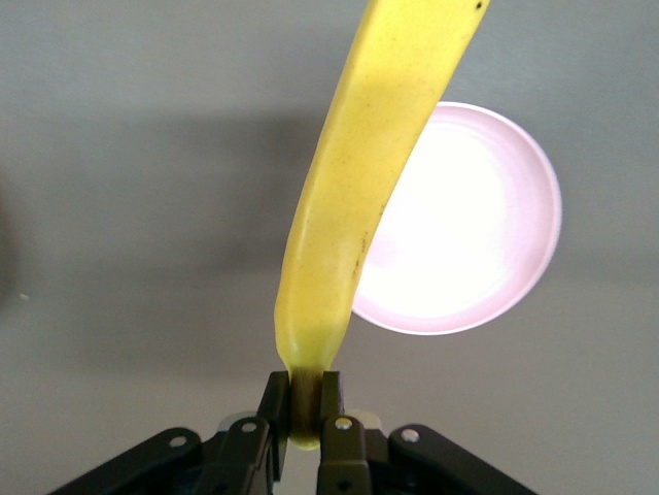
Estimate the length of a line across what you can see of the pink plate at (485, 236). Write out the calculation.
Actual size ~ 18.9 cm
Opposite edges: (419, 334), (519, 127)
Size in the image = sqrt((519 - 419)**2 + (334 - 127)**2) = 230 px
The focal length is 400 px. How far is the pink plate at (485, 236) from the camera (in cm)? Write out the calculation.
Distance = focal length * actual size / size in the image = 400 * 18.9 / 230 = 32.9 cm
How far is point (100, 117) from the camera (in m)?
0.336
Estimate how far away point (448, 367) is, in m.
0.398
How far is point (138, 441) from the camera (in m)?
0.464
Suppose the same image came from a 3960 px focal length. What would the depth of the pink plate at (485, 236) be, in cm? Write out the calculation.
Distance = focal length * actual size / size in the image = 3960 * 18.9 / 230 = 325.4 cm
